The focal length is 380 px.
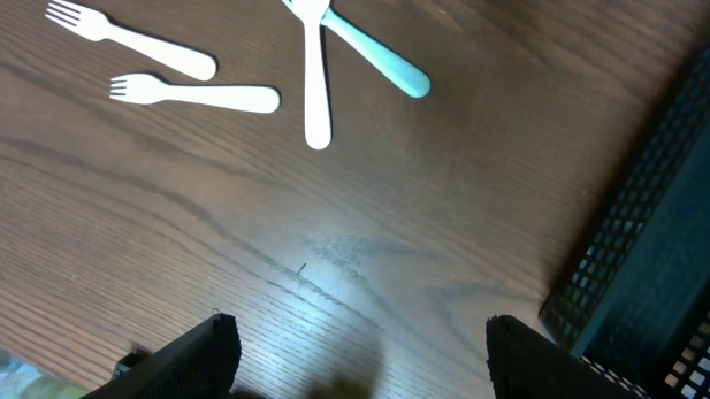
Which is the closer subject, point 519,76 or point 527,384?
point 527,384

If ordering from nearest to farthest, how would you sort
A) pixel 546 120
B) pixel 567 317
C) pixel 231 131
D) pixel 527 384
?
pixel 527 384, pixel 567 317, pixel 546 120, pixel 231 131

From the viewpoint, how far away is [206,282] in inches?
13.58

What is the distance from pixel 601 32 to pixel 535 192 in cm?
14.2

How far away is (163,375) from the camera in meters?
0.066

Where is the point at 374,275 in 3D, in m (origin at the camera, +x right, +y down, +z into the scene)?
(0.017, 0.067, 0.330)

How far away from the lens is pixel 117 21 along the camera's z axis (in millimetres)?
342

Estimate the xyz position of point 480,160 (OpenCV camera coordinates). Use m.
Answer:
(0.107, -0.033, 0.318)

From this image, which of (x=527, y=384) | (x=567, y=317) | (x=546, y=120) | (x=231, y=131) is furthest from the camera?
(x=231, y=131)

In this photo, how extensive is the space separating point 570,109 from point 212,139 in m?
0.311

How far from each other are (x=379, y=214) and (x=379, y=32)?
15.7 cm

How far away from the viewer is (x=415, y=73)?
318 millimetres

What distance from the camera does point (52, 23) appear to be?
34.8 cm

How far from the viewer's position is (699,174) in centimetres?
29.8

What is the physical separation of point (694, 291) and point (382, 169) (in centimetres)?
27.5

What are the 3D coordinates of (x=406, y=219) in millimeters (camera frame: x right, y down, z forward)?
(45, 17, 326)

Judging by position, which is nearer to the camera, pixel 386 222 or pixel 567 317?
pixel 567 317

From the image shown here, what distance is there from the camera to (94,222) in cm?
35.3

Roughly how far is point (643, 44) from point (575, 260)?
0.611 feet

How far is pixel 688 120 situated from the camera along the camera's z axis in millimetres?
251

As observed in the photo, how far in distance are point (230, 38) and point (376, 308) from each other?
27.3 cm

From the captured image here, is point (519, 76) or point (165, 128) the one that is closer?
point (519, 76)

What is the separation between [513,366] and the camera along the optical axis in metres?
0.082
